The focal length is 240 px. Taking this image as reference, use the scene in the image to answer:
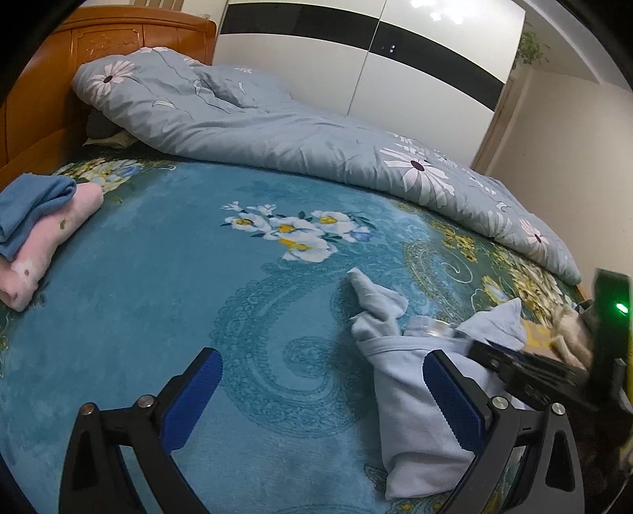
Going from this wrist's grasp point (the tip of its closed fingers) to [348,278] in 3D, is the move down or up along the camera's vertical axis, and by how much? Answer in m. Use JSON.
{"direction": "up", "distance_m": 0.034}

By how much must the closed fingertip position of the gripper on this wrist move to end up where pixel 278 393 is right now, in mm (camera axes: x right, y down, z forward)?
(-34, 61, 53)

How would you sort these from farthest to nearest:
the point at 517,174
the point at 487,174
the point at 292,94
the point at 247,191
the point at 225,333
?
the point at 487,174
the point at 517,174
the point at 292,94
the point at 247,191
the point at 225,333

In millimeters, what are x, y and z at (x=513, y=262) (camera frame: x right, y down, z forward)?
(505, -41, 489)

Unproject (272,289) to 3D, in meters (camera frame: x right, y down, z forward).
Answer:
(-0.053, 0.013, 0.264)

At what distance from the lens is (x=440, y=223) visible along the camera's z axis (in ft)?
1.65

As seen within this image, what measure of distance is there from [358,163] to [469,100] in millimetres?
1553

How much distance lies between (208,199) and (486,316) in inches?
17.91

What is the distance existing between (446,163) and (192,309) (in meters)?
1.10

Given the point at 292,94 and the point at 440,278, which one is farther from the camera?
the point at 292,94

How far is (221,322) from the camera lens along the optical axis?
0.722ft

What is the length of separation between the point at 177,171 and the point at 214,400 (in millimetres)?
461

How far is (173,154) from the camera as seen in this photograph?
17.47 inches

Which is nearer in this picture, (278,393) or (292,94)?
(278,393)

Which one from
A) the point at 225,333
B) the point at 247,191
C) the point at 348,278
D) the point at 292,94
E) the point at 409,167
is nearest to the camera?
the point at 225,333

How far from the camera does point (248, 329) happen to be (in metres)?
0.22

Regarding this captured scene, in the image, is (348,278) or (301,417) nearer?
(301,417)

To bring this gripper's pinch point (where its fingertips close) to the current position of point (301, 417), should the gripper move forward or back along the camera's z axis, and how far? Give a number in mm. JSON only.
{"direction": "forward", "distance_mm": 42}

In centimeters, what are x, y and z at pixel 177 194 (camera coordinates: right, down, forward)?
(-25.1, -14.6, 35.6)

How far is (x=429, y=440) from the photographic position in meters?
0.14

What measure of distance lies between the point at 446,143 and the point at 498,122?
2087 millimetres

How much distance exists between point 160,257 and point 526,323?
569 millimetres

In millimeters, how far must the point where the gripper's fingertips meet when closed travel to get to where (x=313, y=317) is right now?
119

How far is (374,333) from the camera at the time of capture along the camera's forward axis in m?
0.20

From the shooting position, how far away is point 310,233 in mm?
354

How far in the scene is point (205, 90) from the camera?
1.806ft

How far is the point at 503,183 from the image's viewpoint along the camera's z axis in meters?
2.29
